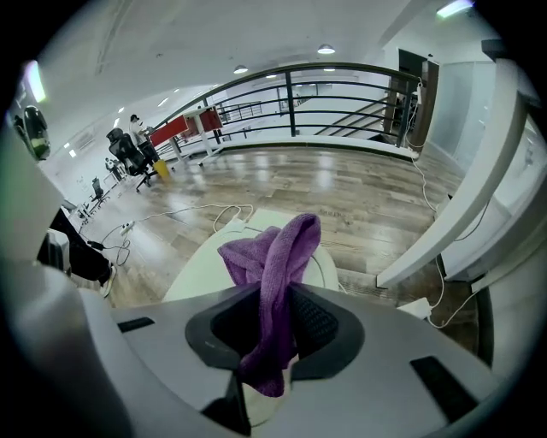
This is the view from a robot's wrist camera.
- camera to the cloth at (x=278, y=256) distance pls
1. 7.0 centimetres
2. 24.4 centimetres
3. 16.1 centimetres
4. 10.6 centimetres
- 4
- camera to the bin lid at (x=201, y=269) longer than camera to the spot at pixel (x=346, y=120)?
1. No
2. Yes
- 1
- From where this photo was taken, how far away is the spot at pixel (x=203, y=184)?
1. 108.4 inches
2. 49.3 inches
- 2
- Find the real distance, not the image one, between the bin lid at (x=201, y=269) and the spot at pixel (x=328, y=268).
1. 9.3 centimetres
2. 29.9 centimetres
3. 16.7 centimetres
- 3
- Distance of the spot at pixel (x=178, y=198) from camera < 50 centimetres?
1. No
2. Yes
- 1
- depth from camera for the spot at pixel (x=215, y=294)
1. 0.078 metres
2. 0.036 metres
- 1
